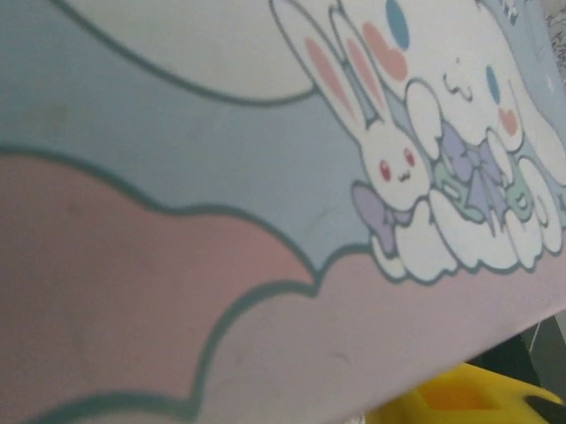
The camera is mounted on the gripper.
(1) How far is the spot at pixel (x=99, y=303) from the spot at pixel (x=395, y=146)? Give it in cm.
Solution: 5.5 cm.
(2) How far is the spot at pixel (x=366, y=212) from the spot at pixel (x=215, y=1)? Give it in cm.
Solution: 3.8 cm.
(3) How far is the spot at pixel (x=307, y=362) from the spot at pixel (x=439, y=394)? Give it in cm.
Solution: 3.4 cm.
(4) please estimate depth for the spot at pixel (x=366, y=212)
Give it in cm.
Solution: 6.3 cm.
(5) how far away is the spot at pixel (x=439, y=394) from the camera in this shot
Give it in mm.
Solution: 70 mm.
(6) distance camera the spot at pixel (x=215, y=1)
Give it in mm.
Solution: 54 mm.
